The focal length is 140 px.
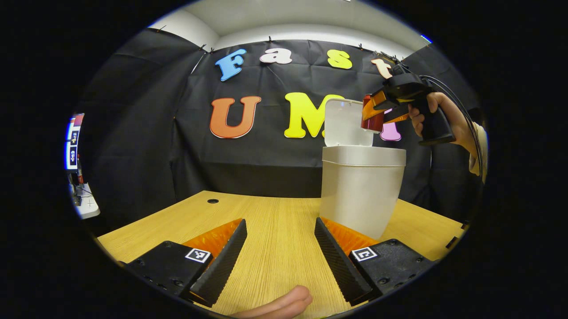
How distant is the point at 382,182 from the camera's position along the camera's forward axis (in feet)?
0.801

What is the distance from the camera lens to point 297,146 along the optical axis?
0.675m

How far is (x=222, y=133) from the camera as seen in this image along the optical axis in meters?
0.662

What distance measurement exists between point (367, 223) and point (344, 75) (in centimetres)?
92.5

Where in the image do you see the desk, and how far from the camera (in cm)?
[275,221], 42.7 cm

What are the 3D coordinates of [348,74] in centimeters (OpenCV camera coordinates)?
(43.4, -66.0, 68.6)

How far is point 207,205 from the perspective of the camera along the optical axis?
0.509 meters

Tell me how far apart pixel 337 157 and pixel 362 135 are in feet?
0.678

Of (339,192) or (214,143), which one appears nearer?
(339,192)

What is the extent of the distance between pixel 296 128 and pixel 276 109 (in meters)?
0.152

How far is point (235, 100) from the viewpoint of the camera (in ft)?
2.200

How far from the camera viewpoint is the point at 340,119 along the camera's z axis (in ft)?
1.292

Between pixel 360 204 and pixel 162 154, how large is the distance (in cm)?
90.3

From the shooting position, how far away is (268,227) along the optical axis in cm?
38.6

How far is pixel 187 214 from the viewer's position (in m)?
0.395

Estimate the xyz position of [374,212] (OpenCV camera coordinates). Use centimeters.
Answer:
(21.1, 12.8, 25.8)

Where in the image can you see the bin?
[361, 188]

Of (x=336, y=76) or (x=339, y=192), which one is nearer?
(x=339, y=192)

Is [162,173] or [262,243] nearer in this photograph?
[262,243]
